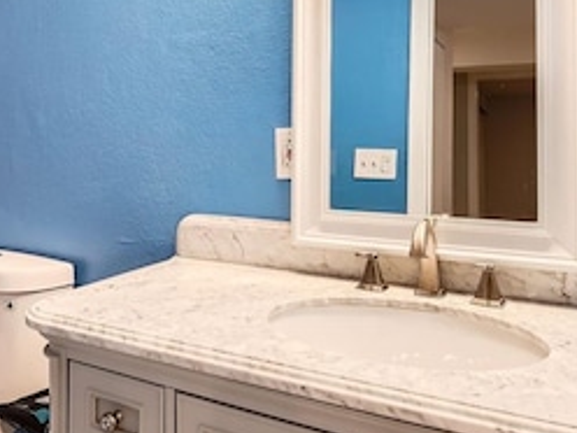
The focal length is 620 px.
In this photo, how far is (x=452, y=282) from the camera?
1.27m

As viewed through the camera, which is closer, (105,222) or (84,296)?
(84,296)

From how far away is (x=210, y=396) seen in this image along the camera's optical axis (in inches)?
36.8

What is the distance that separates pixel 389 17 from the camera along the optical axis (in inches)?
50.3

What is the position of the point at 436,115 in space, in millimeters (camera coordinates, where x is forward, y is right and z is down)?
(1262, 273, -203)

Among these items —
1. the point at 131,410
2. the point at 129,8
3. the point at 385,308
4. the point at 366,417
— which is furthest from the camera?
the point at 129,8

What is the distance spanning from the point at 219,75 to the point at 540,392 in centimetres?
93

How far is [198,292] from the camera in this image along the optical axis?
3.96 feet

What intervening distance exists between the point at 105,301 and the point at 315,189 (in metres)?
0.50

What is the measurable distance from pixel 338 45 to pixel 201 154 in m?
0.42

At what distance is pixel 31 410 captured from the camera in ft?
4.68

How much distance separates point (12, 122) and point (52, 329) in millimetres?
983

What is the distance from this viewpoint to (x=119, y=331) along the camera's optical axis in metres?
0.96

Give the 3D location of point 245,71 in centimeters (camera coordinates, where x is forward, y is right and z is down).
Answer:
(141, -11, -34)

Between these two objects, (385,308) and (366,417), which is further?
(385,308)

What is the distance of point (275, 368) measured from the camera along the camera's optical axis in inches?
33.9

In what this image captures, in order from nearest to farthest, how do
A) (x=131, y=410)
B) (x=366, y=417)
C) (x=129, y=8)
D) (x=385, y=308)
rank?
(x=366, y=417) < (x=131, y=410) < (x=385, y=308) < (x=129, y=8)

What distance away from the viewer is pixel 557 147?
1.18 m

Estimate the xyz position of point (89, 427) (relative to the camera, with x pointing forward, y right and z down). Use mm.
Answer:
(1040, -337, 345)

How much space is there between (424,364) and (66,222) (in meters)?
1.02

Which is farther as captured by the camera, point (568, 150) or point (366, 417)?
point (568, 150)

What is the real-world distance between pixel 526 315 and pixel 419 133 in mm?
373

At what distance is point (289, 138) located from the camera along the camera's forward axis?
138 centimetres
